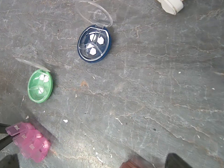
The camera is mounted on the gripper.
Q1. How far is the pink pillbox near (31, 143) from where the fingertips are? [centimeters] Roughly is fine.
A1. 29

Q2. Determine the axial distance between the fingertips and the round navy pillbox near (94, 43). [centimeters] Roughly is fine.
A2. 24

